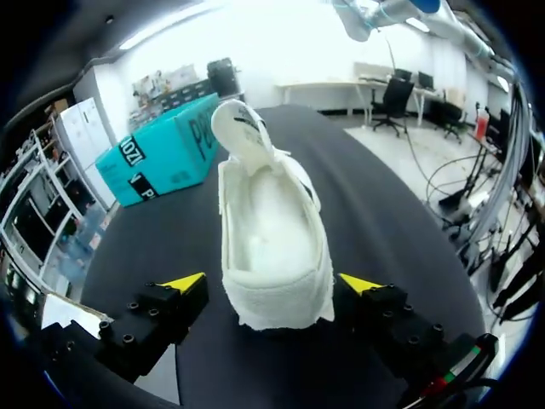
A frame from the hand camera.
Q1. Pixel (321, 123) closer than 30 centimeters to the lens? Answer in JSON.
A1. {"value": false}

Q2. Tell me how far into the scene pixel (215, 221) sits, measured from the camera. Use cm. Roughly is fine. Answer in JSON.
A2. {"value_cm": 27}

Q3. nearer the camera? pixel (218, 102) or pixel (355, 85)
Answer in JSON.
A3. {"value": "pixel (218, 102)"}

